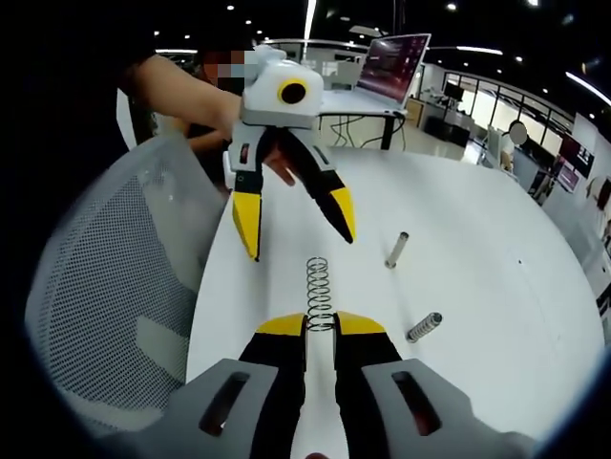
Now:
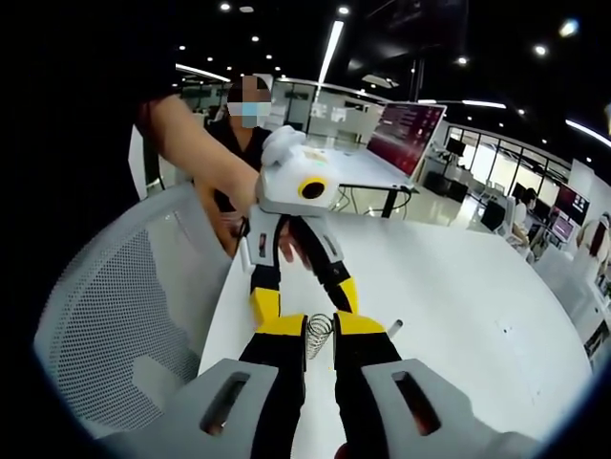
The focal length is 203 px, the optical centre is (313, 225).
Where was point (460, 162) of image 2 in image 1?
[460, 107]
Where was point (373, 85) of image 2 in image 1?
[362, 36]
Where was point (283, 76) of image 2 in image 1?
[266, 39]
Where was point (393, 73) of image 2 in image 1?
[382, 23]
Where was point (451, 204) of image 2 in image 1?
[454, 148]
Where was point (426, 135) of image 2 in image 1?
[413, 62]
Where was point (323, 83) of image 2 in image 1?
[309, 39]
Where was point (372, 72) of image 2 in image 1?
[359, 22]
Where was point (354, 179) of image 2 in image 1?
[345, 106]
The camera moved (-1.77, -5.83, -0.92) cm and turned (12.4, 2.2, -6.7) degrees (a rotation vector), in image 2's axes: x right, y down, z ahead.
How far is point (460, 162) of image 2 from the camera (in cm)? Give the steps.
In image 1: (460, 107)
Lens distortion: too large to triangulate
Depth: about 435.1 cm
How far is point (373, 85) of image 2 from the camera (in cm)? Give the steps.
In image 1: (362, 36)
Lens distortion: too large to triangulate
Depth: about 447.9 cm
